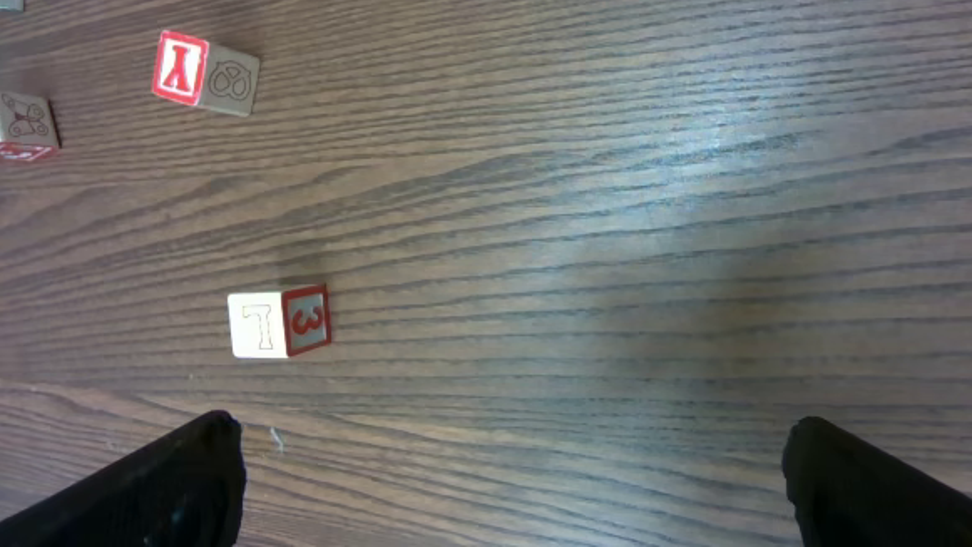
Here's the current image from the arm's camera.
Question: Along the direction of approach, how far does the cube @ 281,320 lie ahead of the tips in centimetres? Return JSON.
Answer: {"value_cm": 12.7}

Question: Does reaching the cube @ 281,320 mean moving the hand left or right? Return JSON.
Answer: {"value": "left"}

